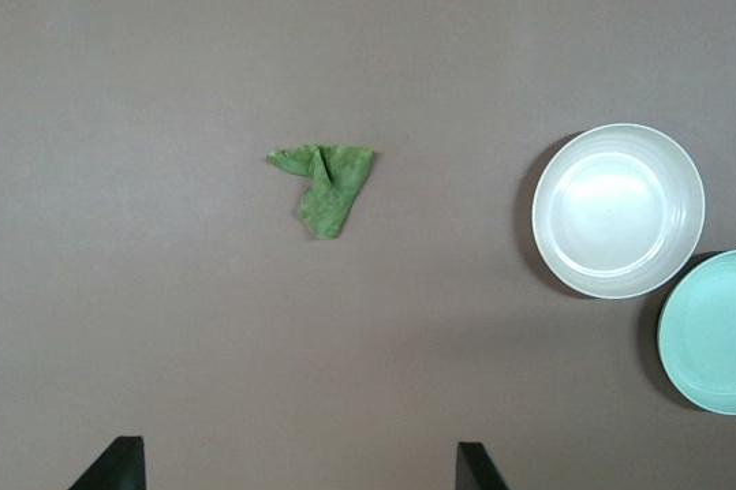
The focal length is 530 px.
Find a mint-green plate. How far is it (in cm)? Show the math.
Pixel: (714, 315)
Endpoints: (712, 257), (712, 411)
Span in the image = 411 - 257 = 154 px
Physical span ≈ 18.4 cm
Depth = focal length * physical span / span in the image = 530 * 18.4 / 154 = 63.3 cm
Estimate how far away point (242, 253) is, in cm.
61.9
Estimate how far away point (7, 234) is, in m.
0.613
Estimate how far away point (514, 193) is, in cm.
61.5
